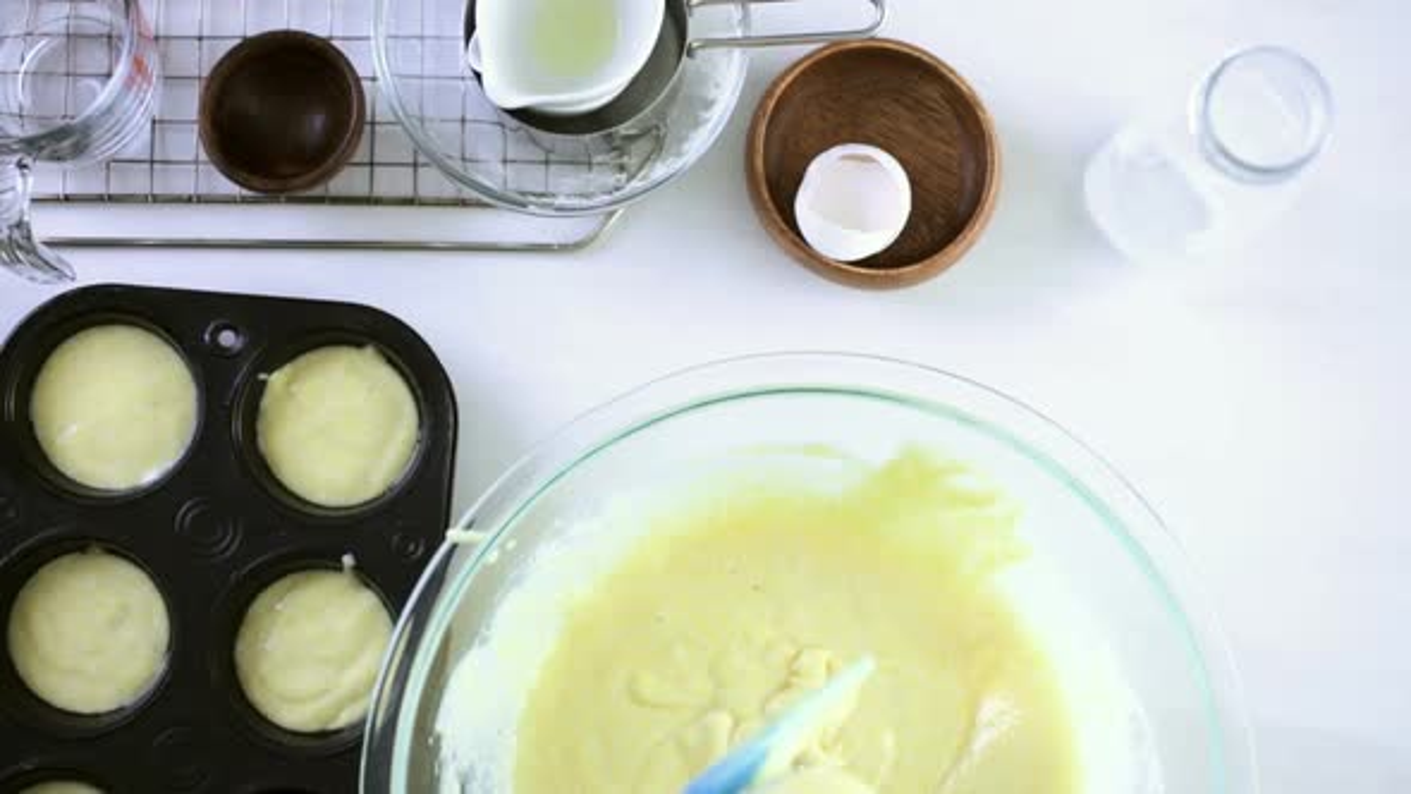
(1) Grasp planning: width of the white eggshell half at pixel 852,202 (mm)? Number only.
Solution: 42
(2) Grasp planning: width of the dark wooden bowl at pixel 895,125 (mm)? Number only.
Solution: 93
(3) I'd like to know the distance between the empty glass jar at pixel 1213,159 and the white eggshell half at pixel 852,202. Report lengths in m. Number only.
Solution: 0.13
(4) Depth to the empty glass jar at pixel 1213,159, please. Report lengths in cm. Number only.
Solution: 80
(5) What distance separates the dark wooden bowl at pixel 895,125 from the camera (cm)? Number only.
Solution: 84
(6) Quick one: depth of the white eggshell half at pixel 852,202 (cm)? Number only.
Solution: 83
